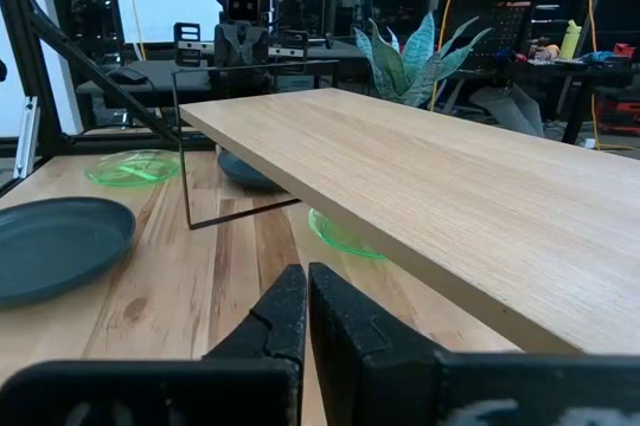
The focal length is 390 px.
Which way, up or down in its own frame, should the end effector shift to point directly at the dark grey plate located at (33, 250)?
down

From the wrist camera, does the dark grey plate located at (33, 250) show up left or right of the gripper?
left

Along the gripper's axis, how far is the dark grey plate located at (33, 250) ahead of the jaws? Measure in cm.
27.5 cm

